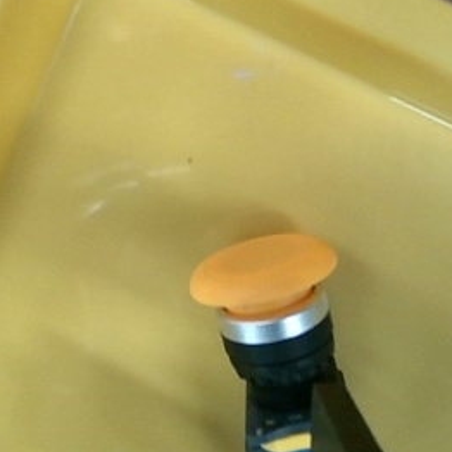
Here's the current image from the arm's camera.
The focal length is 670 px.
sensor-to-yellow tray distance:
190 mm.
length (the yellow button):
40 mm.
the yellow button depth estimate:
174 mm.
